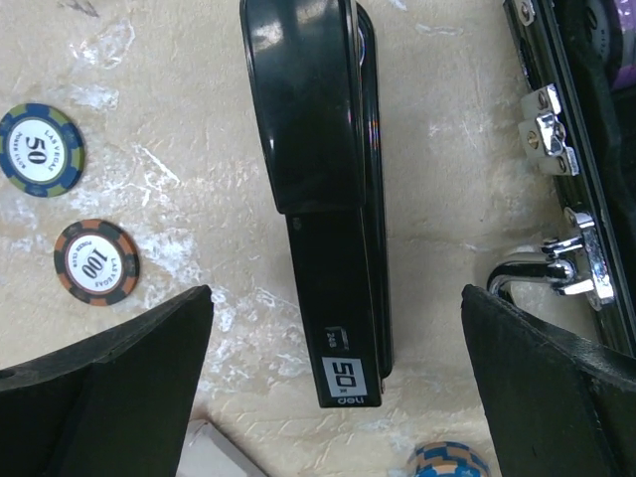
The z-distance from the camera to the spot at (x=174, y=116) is 181 mm.
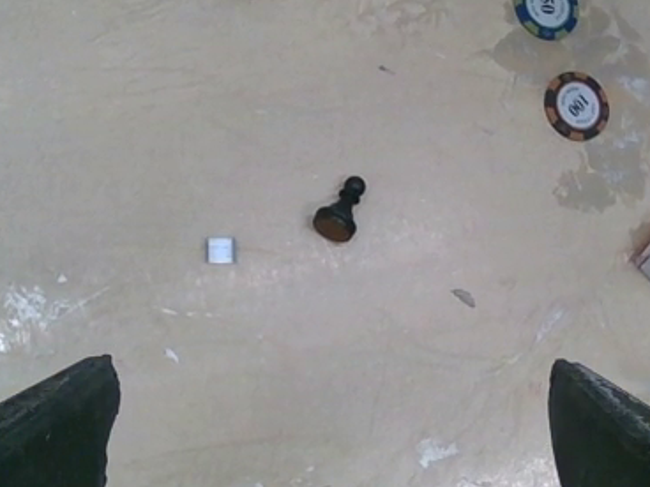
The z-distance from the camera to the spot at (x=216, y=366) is 353 mm.
